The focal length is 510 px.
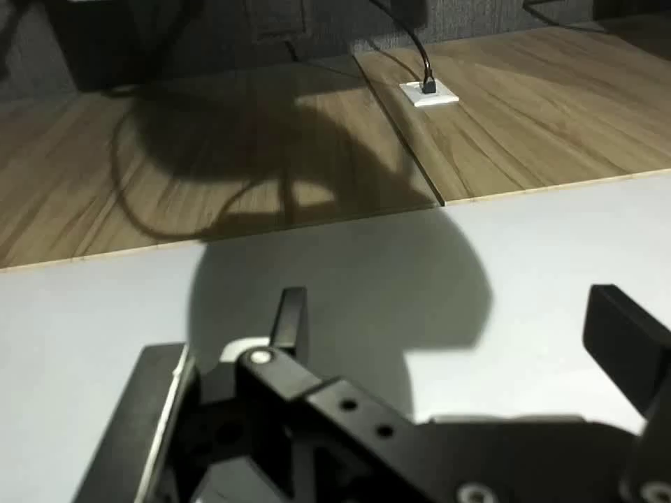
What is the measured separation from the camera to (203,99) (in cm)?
112.0

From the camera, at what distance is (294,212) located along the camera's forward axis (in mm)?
637

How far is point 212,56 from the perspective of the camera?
130.5 cm

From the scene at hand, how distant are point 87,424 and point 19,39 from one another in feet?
4.028

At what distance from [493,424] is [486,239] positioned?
0.463m

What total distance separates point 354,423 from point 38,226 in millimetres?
723

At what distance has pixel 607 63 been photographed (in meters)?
0.984

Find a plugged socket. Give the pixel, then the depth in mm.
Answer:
(430, 91), 948 mm

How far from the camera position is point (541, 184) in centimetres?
61.3

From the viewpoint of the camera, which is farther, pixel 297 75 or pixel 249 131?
pixel 297 75

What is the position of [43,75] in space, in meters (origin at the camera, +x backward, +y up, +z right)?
(-1.317, 0.441, -0.729)

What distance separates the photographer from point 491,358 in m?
0.402

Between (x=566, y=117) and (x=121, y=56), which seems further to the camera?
(x=121, y=56)

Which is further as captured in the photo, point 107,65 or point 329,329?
point 107,65

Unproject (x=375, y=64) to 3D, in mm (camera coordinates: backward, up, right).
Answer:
(-1184, 433, 94)

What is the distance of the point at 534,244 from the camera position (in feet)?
1.706

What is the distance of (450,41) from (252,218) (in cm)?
88.9

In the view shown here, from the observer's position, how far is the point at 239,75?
1265mm
